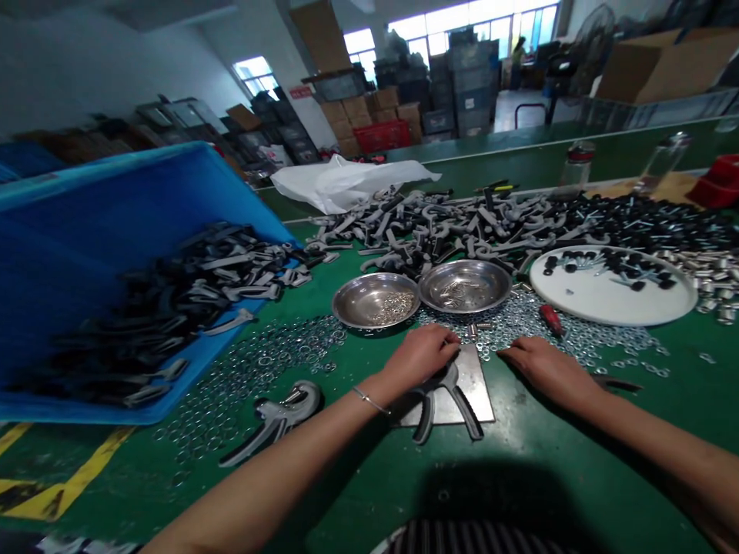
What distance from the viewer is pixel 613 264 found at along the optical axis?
41.9 centimetres

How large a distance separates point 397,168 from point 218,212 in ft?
2.090

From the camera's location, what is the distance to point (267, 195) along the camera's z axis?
1563 mm

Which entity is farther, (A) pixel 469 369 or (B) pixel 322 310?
(B) pixel 322 310

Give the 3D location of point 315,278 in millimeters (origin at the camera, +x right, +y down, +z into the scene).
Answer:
(-142, 8, 735)

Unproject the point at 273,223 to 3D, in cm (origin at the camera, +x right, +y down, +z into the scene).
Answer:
(-25.4, -19.8, 76.4)

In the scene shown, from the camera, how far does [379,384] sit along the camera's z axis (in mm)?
275

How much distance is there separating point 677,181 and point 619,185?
0.451 feet

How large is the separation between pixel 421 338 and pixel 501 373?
0.176 metres

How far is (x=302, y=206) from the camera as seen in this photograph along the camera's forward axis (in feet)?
4.263

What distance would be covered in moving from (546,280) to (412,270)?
30.2cm

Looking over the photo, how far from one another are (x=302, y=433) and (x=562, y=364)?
32.4 centimetres

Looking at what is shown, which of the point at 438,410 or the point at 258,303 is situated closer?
the point at 438,410

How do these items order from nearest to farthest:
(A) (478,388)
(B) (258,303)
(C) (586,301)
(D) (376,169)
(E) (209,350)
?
(A) (478,388) → (C) (586,301) → (E) (209,350) → (B) (258,303) → (D) (376,169)

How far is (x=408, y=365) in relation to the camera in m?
0.284

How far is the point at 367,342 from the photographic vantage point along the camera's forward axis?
49.1 centimetres

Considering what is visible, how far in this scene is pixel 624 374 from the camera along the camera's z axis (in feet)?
0.894

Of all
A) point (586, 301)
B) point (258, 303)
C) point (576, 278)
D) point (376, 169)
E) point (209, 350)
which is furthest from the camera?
point (376, 169)

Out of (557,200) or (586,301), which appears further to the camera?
(557,200)

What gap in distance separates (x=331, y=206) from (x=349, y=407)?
844mm

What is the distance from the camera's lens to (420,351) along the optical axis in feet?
0.959

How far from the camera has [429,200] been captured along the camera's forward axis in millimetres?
783

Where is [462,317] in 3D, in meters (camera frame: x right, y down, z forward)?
(0.185, 0.110, 0.447)
